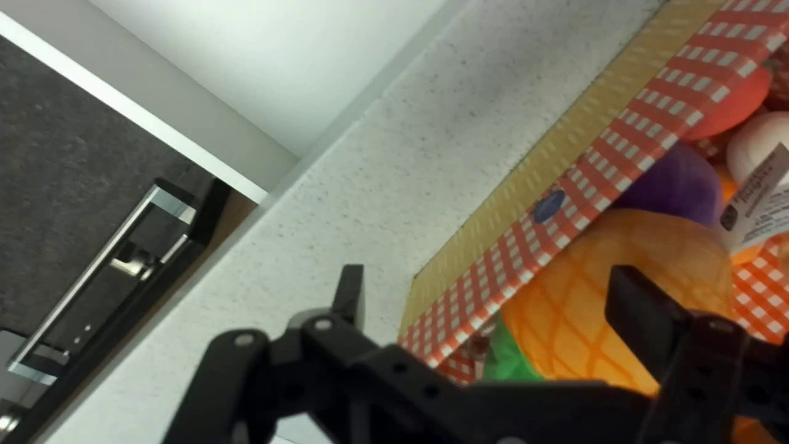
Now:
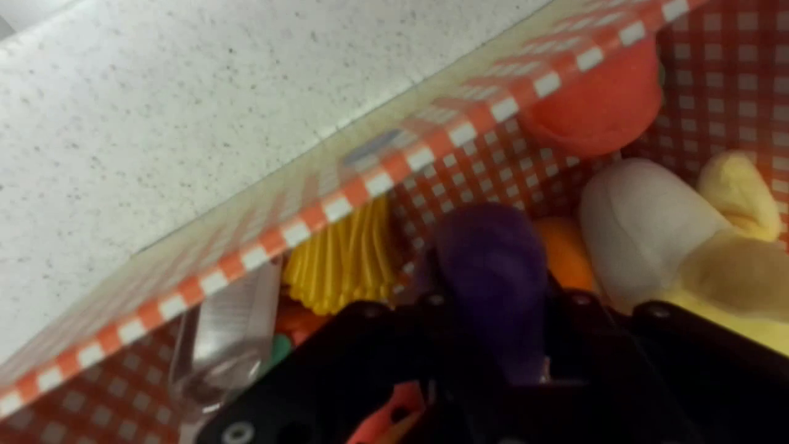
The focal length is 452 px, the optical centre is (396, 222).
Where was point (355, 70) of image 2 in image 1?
[503, 126]
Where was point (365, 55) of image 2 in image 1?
[508, 114]
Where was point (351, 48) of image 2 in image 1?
[498, 113]
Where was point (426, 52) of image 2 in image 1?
[551, 98]
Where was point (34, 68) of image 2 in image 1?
[322, 180]
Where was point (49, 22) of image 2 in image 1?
[326, 154]
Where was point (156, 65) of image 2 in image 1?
[382, 160]
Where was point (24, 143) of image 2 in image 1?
[322, 220]
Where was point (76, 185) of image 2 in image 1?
[348, 236]
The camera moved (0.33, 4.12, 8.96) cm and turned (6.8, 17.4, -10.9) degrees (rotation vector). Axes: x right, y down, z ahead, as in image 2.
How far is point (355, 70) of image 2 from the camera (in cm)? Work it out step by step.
In image 1: (503, 126)
Lens distortion: small
Corrected for the turn = (503, 126) rotated by (-6.8, -17.4, 10.9) degrees = (374, 191)
Disparity in y = 191 - 70 = 121 px
Pixels from centre = 191 - 222 = -31 px
Depth = (focal length × move down - pixels from centre × move ahead) / disparity = (452 × 4.12 - (-31) × 8.96) / 121 = (1862.24 - (-277.76)) / 121 = 2140 / 121 = 17.7 cm
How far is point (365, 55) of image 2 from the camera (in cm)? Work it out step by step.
In image 1: (508, 114)
Lens distortion: small
Corrected for the turn = (508, 114) rotated by (-6.8, -17.4, 10.9) degrees = (381, 181)
Disparity in y = 181 - 55 = 126 px
Pixels from centre = 181 - 222 = -41 px
Depth = (focal length × move down - pixels from centre × move ahead) / disparity = (452 × 4.12 - (-41) × 8.96) / 126 = (1862.24 - (-367.36)) / 126 = 2229.6 / 126 = 17.7 cm
